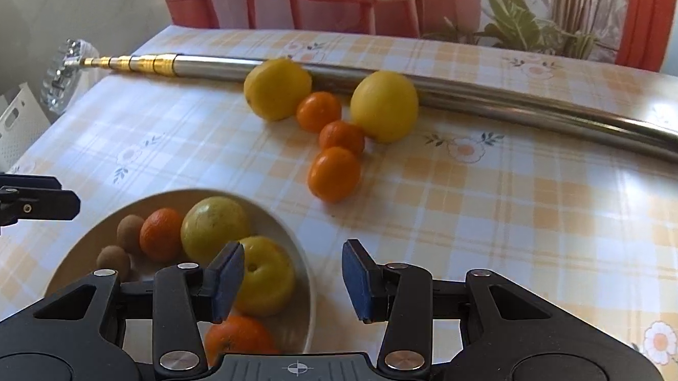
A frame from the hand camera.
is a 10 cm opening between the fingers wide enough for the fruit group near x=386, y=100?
yes
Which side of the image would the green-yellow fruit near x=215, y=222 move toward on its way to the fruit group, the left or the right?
right
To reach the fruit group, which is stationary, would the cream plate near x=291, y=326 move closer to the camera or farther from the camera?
farther
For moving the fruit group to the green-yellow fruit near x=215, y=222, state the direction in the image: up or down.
down
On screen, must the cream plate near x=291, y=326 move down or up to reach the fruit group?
up
